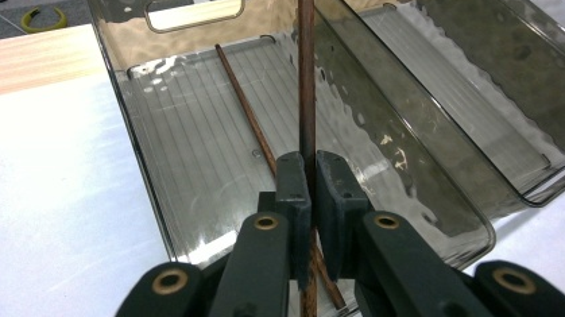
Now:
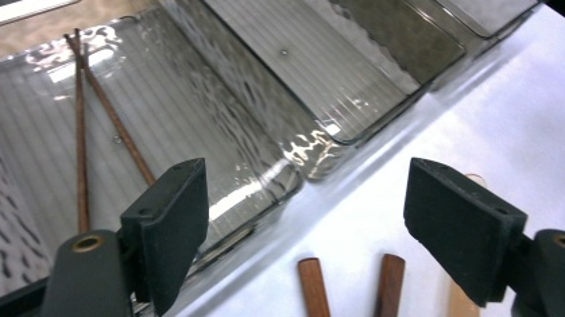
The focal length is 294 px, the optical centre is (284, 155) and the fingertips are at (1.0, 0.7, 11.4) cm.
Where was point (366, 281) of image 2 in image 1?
out of view
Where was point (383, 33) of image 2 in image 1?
[517, 87]
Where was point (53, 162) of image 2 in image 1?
[197, 165]
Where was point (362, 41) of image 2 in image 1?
[492, 91]
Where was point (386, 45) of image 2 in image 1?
[516, 99]
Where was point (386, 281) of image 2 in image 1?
out of view
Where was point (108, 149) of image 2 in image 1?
[247, 162]
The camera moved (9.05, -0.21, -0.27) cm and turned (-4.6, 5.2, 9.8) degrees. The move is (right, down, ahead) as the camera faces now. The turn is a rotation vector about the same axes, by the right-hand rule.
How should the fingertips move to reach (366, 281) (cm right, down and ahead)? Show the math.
In image 1: out of view, so can't triangulate
Depth by eye ~ 22.1 cm
Right of the camera = (x - centre x) * depth / focal length = (366 - 284) * 22.1 / 294 = 6.2 cm
Down from the camera = (y - centre y) * depth / focal length = (281 - 155) * 22.1 / 294 = 9.5 cm
Offset = (right, down, depth) - fingertips = (6.2, 9.5, 22.1) - (1.0, 0.7, 11.4) = (5.2, 8.8, 10.7) cm
If I closed now, would that point be between the fingertips? no
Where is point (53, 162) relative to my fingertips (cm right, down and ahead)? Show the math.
In image 1: (197, 165)
Lens distortion: small
With the camera's turn undone = (197, 165) rotated by (4.6, -5.2, -9.8) degrees = (168, 159)
Disparity in x = 168 - 53 = 115 px
Pixels from centre = 168 - 284 = -116 px
Depth = (focal length * move right - pixels from centre * move ahead) / disparity = (294 * 9.05 - (-116) * (-0.27)) / 115 = (2660.7 - 31.32) / 115 = 2629.38 / 115 = 22.9 cm
Right of the camera ~ -18.3 cm
Down from the camera ~ 0.6 cm
Offset = (right, down, depth) - fingertips = (-18.3, 0.6, 22.9) - (1.0, 0.7, 11.4) = (-19.3, -0.1, 11.5) cm
If I closed now, would that point be between the fingertips? no
